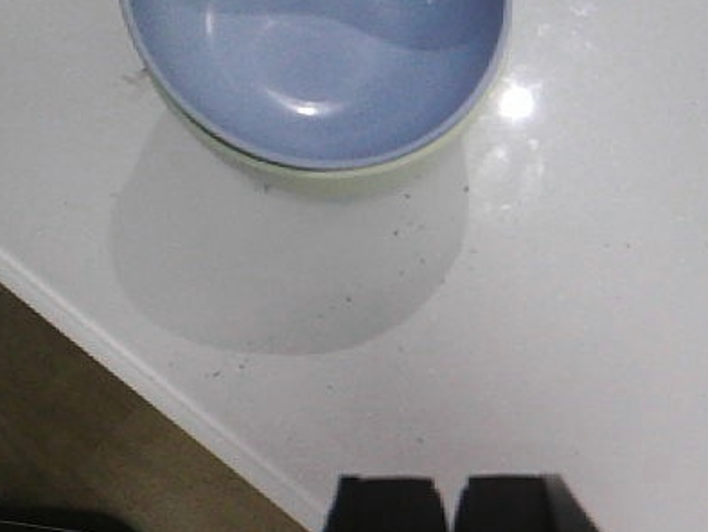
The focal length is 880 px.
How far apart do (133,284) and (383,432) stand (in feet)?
0.371

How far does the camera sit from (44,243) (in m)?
0.360

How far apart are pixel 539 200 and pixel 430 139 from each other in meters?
0.077

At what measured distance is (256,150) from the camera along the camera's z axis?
302 millimetres

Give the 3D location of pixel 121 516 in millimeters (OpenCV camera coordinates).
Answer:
(-263, 286, 1030)

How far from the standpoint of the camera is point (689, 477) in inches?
12.64

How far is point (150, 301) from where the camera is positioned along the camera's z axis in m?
0.351

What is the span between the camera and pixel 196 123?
30.7 cm

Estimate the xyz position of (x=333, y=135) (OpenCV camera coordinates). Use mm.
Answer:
(-8, -52, 357)

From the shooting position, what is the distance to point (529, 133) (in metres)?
0.376

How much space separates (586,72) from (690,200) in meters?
0.073

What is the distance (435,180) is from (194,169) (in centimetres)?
9.9

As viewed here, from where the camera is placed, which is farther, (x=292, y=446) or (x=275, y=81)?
(x=275, y=81)

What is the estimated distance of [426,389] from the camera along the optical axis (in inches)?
13.22

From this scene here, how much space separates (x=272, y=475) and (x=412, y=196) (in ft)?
0.410

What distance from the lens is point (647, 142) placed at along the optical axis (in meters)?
0.374

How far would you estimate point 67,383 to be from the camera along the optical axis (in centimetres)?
108.6

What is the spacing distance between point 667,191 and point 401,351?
0.133m

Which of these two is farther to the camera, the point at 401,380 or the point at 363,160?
the point at 401,380

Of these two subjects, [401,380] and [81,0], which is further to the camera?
[81,0]

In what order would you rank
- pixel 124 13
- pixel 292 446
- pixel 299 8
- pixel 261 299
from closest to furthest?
pixel 124 13
pixel 292 446
pixel 261 299
pixel 299 8

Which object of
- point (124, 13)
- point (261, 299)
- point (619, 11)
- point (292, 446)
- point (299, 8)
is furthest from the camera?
point (619, 11)

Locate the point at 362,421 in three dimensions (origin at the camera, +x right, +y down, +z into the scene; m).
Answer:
(0.003, 0.058, 0.332)
